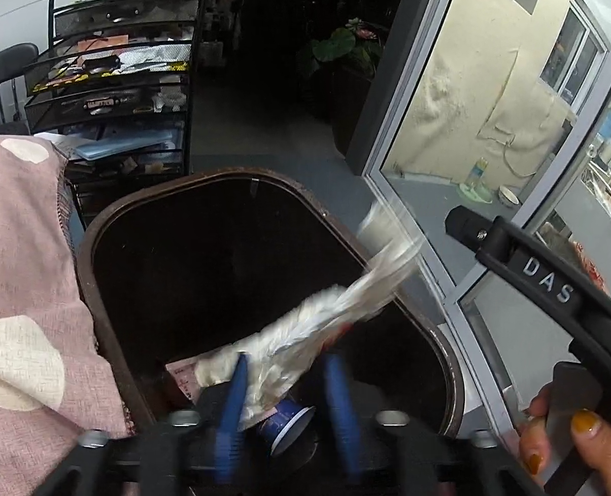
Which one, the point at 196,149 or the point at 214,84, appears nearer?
the point at 196,149

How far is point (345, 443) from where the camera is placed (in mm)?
67

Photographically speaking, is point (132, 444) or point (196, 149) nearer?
point (132, 444)

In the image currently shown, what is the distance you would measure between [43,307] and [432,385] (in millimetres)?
275

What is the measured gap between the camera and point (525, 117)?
1514 millimetres

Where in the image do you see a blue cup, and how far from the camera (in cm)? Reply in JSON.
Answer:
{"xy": [289, 428], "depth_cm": 34.3}

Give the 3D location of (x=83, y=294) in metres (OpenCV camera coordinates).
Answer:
(-0.147, 0.027, 0.168)

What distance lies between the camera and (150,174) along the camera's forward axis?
576 millimetres

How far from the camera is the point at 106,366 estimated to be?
110mm

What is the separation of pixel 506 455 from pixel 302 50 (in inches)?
83.60

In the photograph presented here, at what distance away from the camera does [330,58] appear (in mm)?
1602

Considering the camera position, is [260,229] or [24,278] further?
[260,229]

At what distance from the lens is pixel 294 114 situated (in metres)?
2.101

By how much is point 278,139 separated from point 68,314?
1782 mm

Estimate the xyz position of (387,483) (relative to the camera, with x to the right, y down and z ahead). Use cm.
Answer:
(2.1, 5.6, 5.8)

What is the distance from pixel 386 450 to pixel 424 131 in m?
1.627

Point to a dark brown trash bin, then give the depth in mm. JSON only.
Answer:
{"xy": [121, 245], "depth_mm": 237}

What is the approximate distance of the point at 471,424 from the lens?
80.2cm

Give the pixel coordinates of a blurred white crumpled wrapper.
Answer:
(314,331)

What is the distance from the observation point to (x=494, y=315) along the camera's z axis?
0.991 metres
